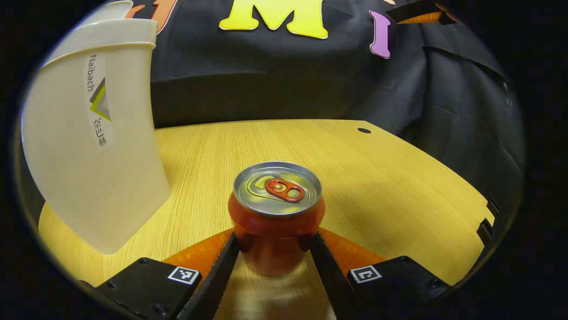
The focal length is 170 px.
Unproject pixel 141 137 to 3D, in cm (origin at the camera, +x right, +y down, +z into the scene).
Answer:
(-14.4, -2.7, 12.8)

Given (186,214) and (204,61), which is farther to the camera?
(204,61)

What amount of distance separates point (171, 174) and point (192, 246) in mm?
195

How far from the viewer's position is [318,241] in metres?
0.110

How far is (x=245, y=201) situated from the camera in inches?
3.33

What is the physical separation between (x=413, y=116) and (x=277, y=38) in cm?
69.2

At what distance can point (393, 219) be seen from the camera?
0.636ft

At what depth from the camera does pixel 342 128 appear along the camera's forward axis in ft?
1.747

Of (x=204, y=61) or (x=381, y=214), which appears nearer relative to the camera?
(x=381, y=214)

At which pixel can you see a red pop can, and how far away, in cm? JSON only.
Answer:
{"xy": [277, 216], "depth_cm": 8.0}

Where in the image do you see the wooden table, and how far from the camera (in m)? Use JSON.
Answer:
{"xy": [391, 179], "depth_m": 0.287}

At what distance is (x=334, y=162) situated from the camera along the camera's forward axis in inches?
12.80

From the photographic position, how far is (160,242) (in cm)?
12.8

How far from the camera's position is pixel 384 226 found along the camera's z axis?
18.3 centimetres

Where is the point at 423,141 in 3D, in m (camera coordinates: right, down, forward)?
(0.657, -0.101, 0.600)

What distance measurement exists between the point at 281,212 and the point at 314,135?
0.395 meters

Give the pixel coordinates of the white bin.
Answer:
[91,142]

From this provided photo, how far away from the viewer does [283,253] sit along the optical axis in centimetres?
9.3

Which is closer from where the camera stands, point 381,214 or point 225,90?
point 381,214

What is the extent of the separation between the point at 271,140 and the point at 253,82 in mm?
201
